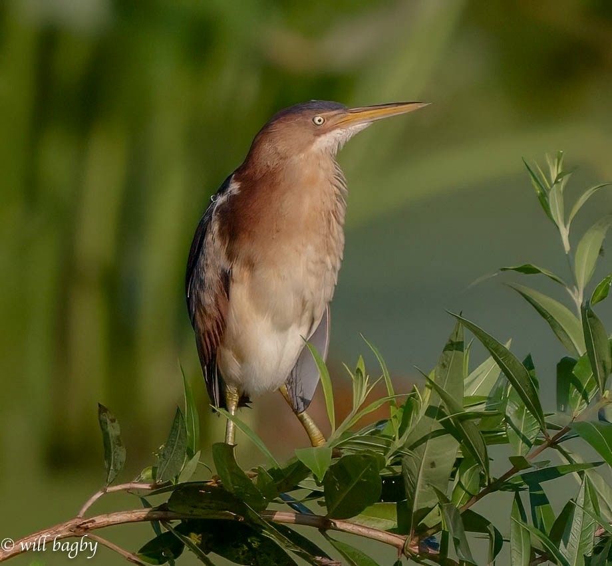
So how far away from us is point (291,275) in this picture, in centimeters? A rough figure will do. 89
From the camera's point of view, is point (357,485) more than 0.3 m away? yes
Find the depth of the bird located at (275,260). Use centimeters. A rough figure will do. 89
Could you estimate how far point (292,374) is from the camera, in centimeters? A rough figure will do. 94
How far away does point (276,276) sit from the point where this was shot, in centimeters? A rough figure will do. 89
